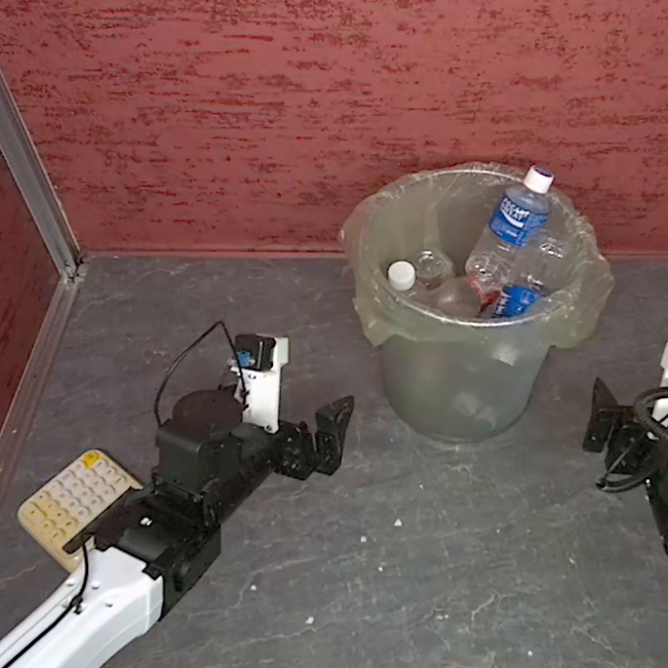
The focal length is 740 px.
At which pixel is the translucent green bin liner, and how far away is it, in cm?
(467, 248), 97.2 cm
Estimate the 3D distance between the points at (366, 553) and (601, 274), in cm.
44.1
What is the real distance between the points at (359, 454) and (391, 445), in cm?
4.5
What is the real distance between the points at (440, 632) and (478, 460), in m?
0.234
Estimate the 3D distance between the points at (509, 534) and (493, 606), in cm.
9.6
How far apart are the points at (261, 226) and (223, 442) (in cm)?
67.7
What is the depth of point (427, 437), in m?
1.027
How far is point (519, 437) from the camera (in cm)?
102.9
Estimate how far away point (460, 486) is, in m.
0.980
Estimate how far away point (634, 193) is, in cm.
116.7
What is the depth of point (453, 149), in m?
1.099
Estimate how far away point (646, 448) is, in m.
0.691
